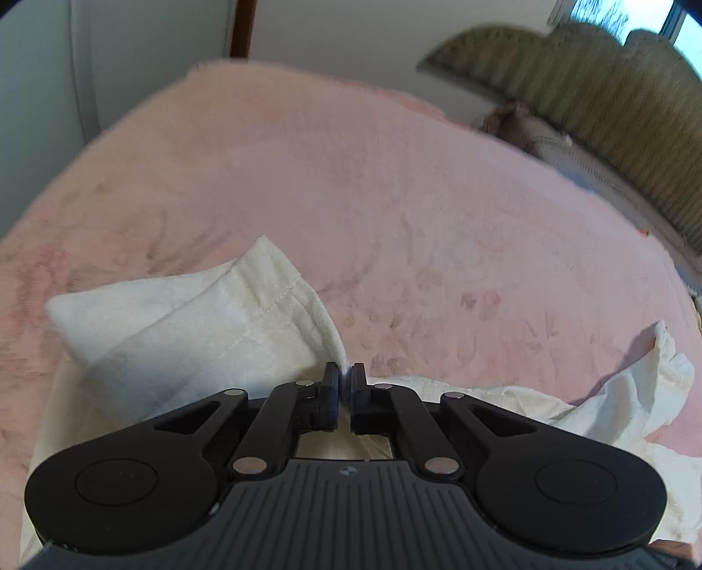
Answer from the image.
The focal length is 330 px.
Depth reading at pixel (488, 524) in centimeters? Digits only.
4.6
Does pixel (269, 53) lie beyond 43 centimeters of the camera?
Yes
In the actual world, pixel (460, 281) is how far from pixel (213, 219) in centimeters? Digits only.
22.4
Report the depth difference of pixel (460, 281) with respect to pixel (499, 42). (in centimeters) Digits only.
-54.4
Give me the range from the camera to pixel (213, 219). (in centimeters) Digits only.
25.0
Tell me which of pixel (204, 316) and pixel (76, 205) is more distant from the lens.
pixel (76, 205)
